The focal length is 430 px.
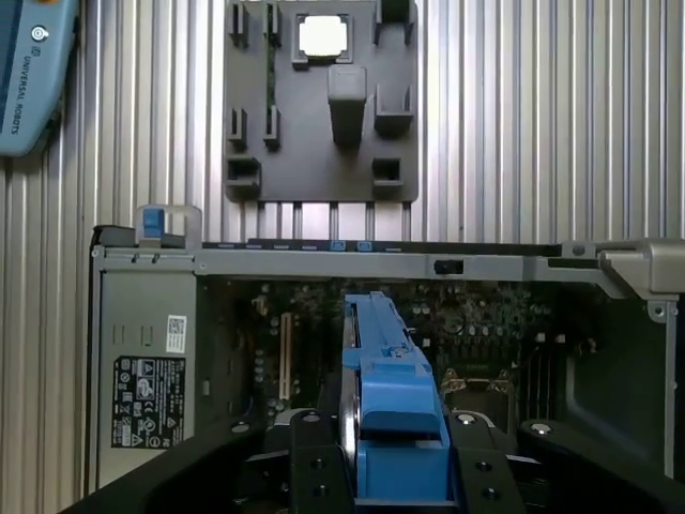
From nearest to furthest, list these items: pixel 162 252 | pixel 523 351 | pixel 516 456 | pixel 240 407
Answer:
pixel 516 456 → pixel 162 252 → pixel 240 407 → pixel 523 351

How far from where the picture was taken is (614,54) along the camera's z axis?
458 mm

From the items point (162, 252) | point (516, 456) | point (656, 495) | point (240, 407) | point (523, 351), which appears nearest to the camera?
point (656, 495)

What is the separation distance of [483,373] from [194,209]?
323 millimetres

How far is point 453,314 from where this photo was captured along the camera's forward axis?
0.44 metres

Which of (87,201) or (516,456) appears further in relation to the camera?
(87,201)

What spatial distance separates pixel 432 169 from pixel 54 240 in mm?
420

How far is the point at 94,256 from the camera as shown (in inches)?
11.35

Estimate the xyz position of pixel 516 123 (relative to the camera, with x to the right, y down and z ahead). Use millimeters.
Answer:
(190, -152, 460)

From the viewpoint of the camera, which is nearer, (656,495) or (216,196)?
(656,495)

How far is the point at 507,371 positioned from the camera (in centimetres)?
43.7

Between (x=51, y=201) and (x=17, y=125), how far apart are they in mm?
81

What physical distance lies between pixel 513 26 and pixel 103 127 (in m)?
0.46

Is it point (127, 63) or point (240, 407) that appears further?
point (127, 63)

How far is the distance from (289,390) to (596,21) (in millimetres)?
515

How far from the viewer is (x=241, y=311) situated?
40.6cm

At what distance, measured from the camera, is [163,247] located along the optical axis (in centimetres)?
30.1

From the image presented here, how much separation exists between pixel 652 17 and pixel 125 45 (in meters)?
0.58

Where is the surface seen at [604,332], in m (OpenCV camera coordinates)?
(0.231, 0.061, 0.371)

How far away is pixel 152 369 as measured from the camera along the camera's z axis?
292 millimetres

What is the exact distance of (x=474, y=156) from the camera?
0.46 metres

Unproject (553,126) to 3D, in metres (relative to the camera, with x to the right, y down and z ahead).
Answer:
(0.232, -0.149, 0.459)

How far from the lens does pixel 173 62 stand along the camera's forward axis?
1.524 ft
